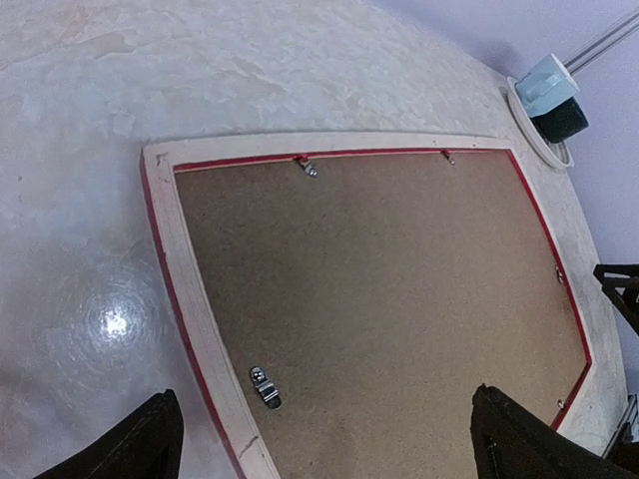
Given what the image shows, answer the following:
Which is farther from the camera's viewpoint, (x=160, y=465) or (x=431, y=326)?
(x=431, y=326)

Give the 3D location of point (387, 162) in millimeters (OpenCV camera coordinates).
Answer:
(54, -62, 274)

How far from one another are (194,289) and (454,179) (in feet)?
0.845

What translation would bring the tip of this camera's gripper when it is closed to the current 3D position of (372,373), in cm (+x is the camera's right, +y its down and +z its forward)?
(3.0, 2.8, 10.4)

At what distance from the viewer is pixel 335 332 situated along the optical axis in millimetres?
195

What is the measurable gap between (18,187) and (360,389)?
0.734ft

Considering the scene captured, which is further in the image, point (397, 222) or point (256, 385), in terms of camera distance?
point (397, 222)

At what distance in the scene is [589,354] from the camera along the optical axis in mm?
354

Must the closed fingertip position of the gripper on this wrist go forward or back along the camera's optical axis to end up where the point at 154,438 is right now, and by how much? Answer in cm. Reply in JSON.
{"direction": "back", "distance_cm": 1.7}

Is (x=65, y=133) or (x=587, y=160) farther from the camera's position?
(x=587, y=160)

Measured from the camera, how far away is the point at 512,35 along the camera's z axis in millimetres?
524

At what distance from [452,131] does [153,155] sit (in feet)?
1.067

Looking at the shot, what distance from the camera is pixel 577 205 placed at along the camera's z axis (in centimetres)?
55.9

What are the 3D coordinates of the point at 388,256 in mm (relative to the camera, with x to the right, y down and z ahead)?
(47, 11, 237)

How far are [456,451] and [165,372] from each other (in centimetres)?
20.1

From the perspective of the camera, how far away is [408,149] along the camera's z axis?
0.287m

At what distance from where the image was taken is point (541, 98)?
1.570 feet

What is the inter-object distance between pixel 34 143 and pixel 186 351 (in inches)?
5.82

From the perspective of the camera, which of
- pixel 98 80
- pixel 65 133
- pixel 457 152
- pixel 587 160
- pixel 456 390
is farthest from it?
pixel 587 160

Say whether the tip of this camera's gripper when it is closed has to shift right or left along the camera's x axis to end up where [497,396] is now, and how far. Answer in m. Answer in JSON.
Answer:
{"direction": "right", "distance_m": 0.047}

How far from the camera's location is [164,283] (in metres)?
0.167

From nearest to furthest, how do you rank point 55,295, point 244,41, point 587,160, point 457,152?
point 55,295 < point 244,41 < point 457,152 < point 587,160

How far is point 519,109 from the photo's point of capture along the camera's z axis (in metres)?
0.500

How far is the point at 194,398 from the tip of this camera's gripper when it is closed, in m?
0.090

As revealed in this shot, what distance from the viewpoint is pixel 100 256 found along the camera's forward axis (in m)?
0.154

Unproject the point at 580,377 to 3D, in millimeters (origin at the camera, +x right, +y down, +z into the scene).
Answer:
(323, 171, 332)

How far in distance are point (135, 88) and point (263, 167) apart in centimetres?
10.4
